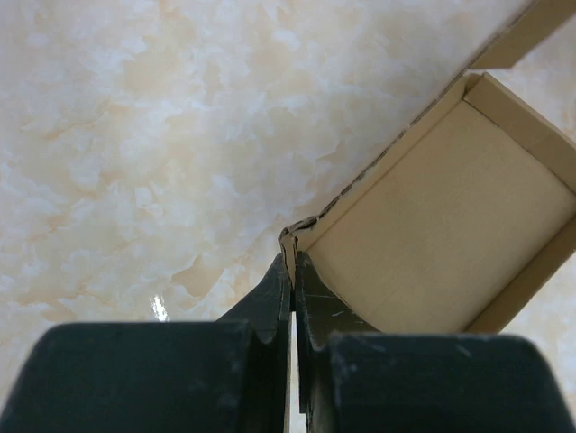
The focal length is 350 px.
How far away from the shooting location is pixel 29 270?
281 mm

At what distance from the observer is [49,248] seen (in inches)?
11.12

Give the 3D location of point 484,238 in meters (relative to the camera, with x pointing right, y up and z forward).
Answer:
(0.157, -0.018, 0.278)

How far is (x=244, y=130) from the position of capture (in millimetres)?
292

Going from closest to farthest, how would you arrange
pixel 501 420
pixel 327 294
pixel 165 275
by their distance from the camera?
pixel 501 420, pixel 327 294, pixel 165 275

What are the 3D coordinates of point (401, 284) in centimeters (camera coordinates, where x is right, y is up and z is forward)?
(9.0, -5.4, 27.8)

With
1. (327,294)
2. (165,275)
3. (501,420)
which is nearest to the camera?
(501,420)

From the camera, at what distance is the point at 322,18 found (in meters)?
0.301

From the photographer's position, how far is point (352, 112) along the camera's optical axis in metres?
0.293

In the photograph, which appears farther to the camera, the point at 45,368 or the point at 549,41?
the point at 549,41

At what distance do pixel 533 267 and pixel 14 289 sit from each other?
1.351 feet

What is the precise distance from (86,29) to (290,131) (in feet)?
0.643

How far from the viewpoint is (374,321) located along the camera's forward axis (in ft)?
0.902

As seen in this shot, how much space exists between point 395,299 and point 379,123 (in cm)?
14.5

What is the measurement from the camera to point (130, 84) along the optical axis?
29.5cm

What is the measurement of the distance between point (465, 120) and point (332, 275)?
17.1 centimetres

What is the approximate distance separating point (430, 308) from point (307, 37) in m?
0.246

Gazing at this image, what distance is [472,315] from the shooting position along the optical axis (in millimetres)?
272

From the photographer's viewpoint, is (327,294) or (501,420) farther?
(327,294)

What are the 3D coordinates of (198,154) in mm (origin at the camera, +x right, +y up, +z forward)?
(-73, 51, 290)

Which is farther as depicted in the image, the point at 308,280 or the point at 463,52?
the point at 463,52

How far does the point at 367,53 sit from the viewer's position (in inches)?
11.73

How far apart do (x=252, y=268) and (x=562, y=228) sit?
9.83 inches
